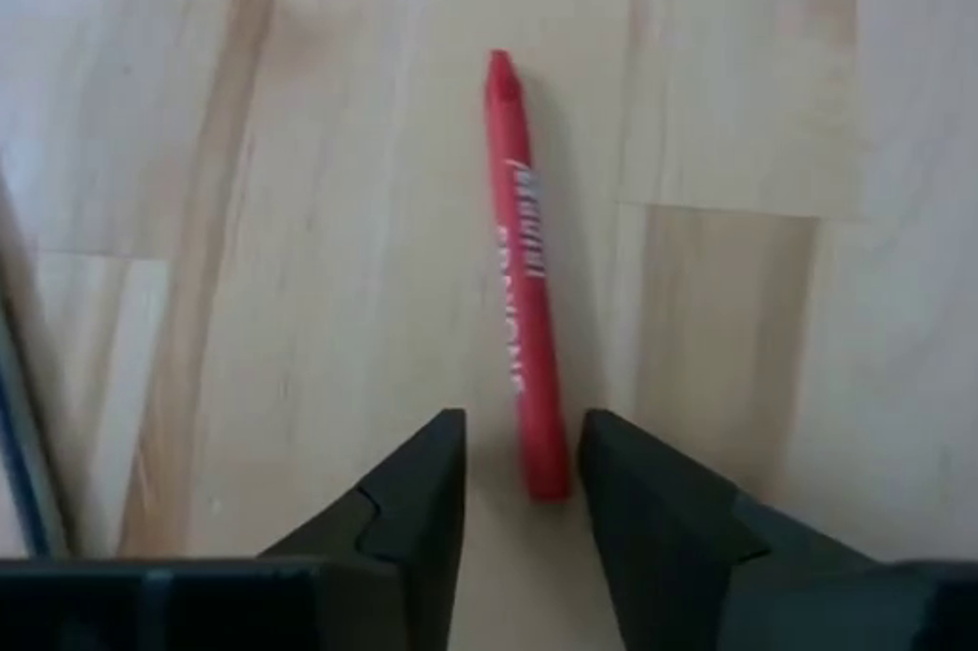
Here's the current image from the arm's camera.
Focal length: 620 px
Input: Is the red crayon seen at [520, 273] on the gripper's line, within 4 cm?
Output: Yes
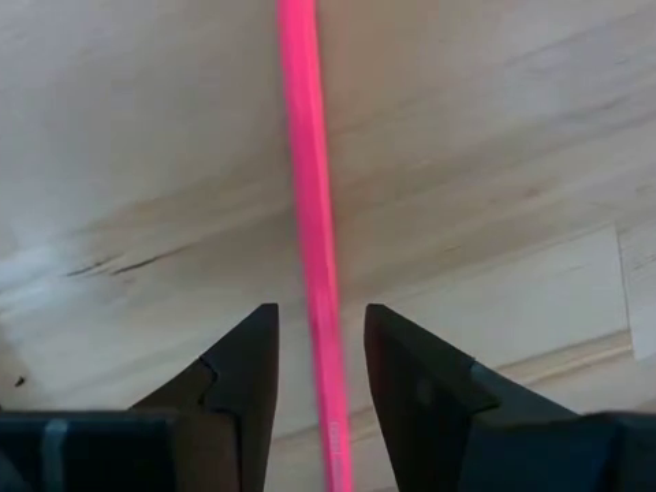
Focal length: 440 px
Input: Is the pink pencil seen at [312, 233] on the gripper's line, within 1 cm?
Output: No
